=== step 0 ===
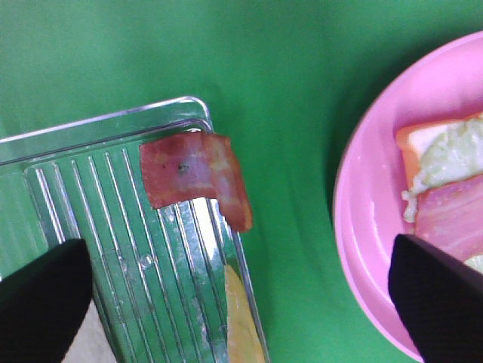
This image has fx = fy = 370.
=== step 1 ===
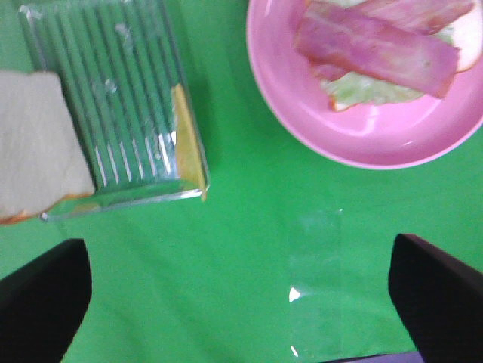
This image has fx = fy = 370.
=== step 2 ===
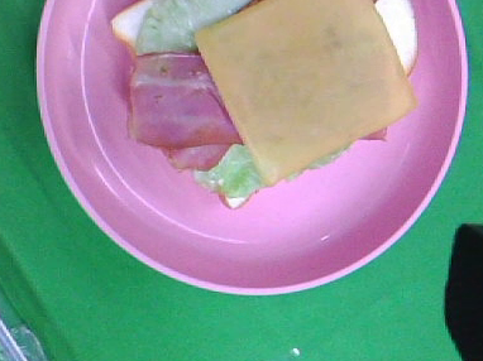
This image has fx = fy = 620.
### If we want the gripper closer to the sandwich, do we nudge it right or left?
Right

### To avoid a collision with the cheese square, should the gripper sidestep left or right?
Left

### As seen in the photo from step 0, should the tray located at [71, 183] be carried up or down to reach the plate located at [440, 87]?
Up

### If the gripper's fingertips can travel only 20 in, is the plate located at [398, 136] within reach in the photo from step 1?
Yes

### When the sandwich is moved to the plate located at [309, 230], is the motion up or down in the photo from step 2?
Down

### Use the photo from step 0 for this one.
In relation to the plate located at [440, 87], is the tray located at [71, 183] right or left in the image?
Left

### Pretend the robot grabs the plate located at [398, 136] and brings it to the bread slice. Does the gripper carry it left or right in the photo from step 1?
Left

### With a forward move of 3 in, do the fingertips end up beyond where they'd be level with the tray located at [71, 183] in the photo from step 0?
No

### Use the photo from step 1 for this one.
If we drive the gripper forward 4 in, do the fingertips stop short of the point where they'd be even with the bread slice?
Yes

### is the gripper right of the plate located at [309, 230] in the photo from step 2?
No

